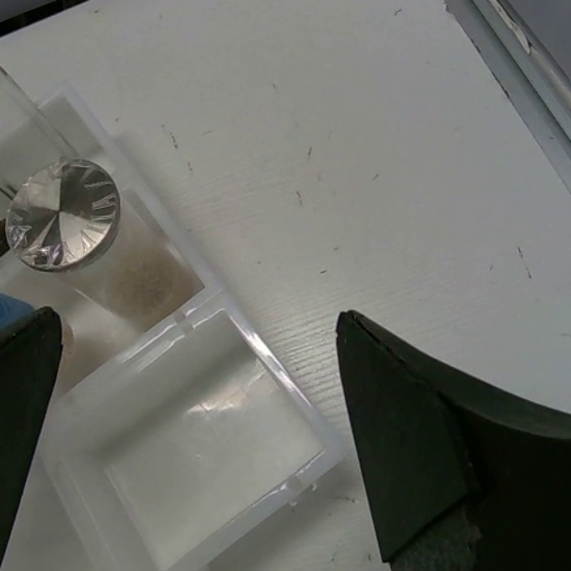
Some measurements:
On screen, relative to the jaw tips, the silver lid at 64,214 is higher.
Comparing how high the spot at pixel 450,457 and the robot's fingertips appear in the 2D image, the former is lower.
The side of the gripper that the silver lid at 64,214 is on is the left.
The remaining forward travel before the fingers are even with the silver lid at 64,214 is 118 millimeters.
